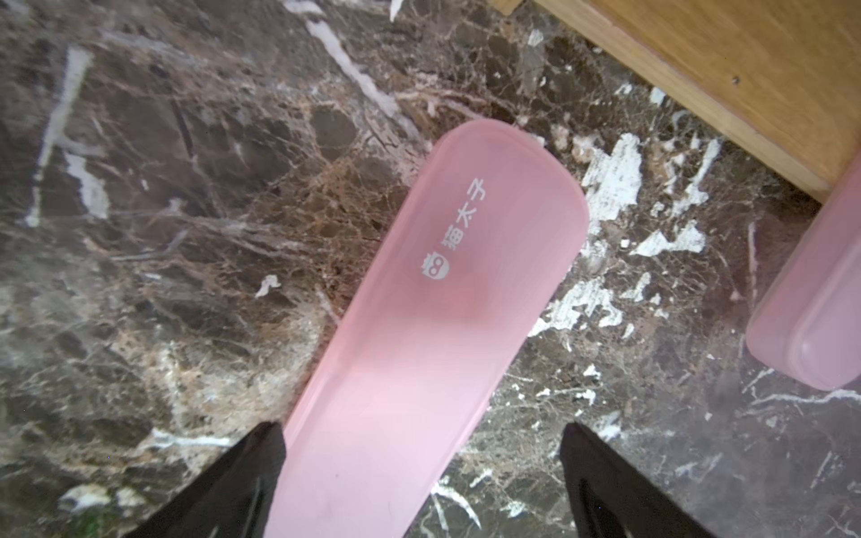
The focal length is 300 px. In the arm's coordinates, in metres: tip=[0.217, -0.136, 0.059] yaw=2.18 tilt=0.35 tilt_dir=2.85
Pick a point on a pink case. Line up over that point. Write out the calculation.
Pink case: pixel (443, 279)
Where the gripper would land: (398, 373)
Offset right in the image ≈ 0.018 m
Offset up in the image ≈ 0.038 m
Image right, in the arm's axes = (cos(yaw), sin(yaw)) = (cos(2.18), sin(2.18)) = (-0.572, 0.820)
Image up, in the arm's axes = (-sin(yaw), cos(yaw)) = (-0.820, -0.572)
Move = offset right * image right + offset up * image up = 0.018 * (-0.572, 0.820) + 0.038 * (-0.820, -0.572) = (-0.041, -0.007) m
Goal = tip + move = (0.217, -0.136) + (-0.041, -0.007) = (0.176, -0.143) m
Distance to move = sqrt((-0.041)^2 + (-0.007)^2) = 0.042 m
Already lined up (within 0.02 m)? 0.042 >= 0.02, so no
